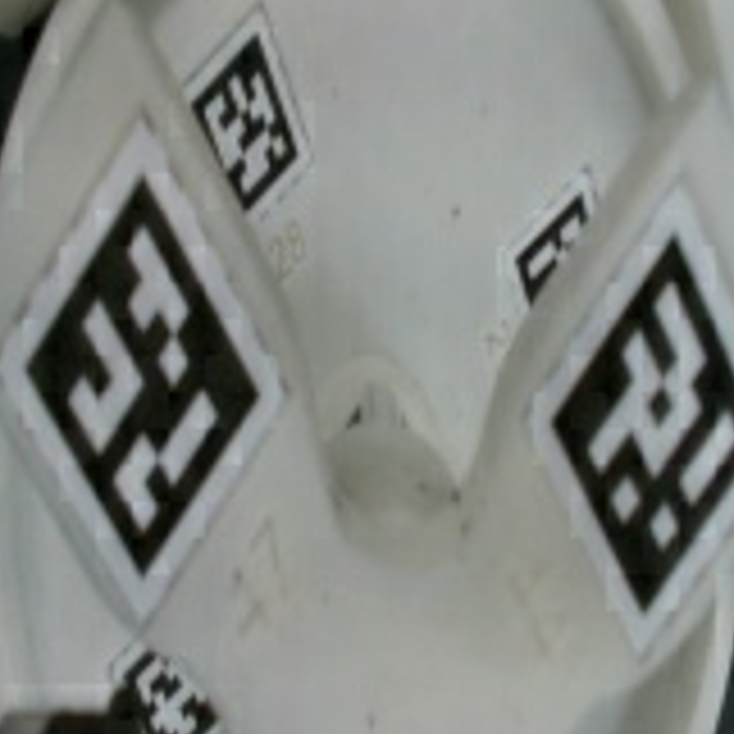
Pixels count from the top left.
Input: Is it more than 0.4 m from the camera to point (576,66)?
Options: No | Yes
Output: No
Input: Estimate how far from the lens point (15,490) is.
Options: 0.049 m | 0.095 m | 0.025 m | 0.184 m
Output: 0.184 m
Input: Camera distance of point (339,362)?
Options: 0.188 m | 0.114 m | 0.068 m
Output: 0.188 m
Input: From this vantage point, how far off is point (480,262)?
Options: 1.320 m | 0.187 m | 0.688 m | 0.358 m
Output: 0.187 m
Input: How far back from the lens is point (417,230)?
Options: 0.115 m | 0.482 m | 0.299 m | 0.186 m
Output: 0.186 m
Input: How far is point (599,15) from where the picture was taken?
Options: 0.179 m | 0.119 m
Output: 0.179 m
Input: Measure how far point (417,230) and point (339,362) are from each other.
Options: 0.070 m | 0.044 m | 0.110 m | 0.028 m
Output: 0.028 m
Input: How far is point (321,243) from where the picture was taken?
Options: 0.291 m | 0.118 m | 0.456 m | 0.186 m
Output: 0.186 m
